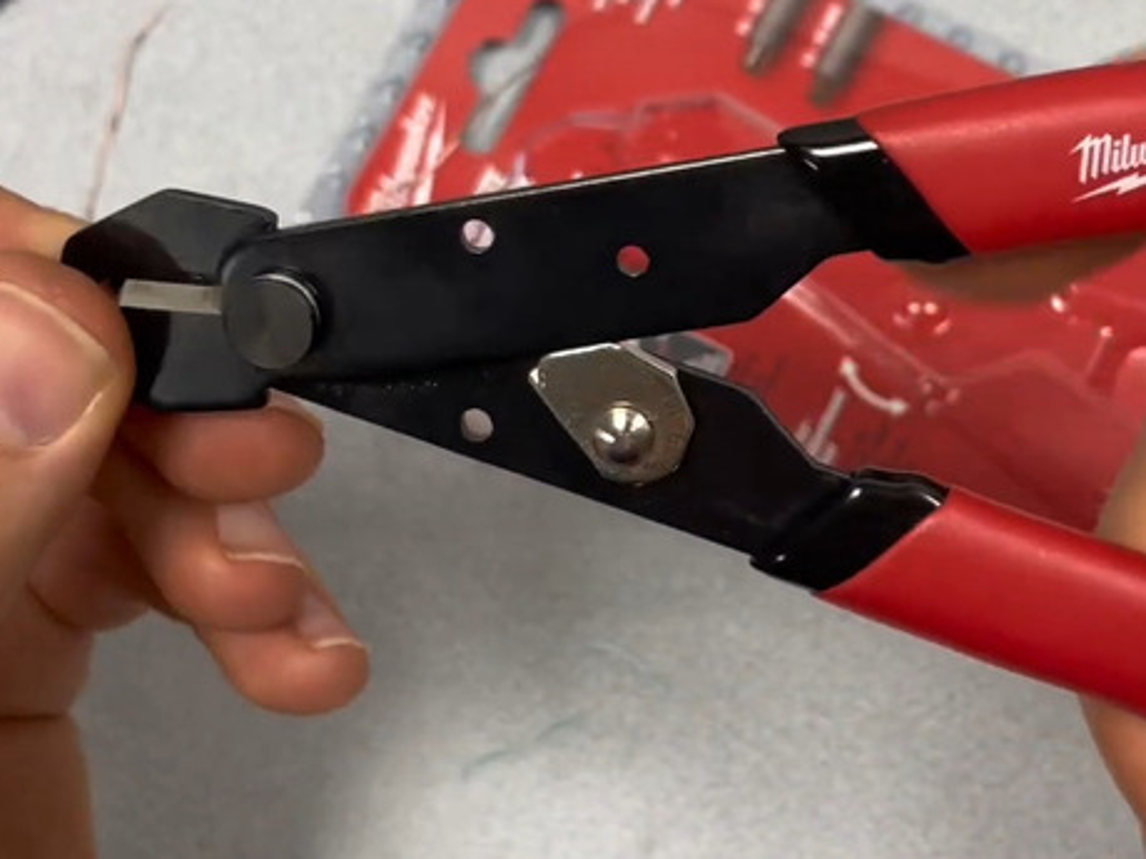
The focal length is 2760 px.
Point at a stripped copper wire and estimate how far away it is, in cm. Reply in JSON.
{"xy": [118, 110], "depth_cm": 40.1}
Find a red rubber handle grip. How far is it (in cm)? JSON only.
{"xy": [1132, 140], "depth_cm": 26.6}
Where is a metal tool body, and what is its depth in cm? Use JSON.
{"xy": [723, 257], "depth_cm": 27.5}
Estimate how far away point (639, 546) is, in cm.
36.9
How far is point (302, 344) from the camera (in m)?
0.28
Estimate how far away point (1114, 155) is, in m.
0.27
